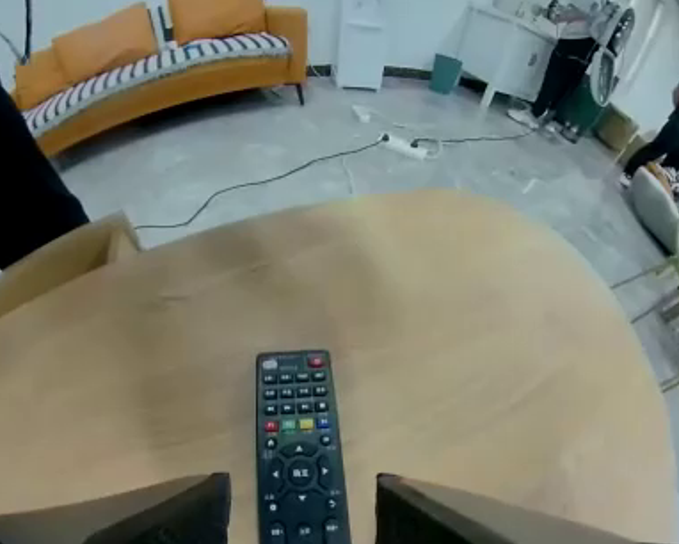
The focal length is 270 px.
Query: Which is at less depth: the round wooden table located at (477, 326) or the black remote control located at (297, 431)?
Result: The black remote control
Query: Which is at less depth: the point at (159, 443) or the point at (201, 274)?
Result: The point at (159, 443)
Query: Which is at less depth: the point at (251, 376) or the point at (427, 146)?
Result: The point at (251, 376)
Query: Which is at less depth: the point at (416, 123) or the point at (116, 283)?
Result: The point at (116, 283)
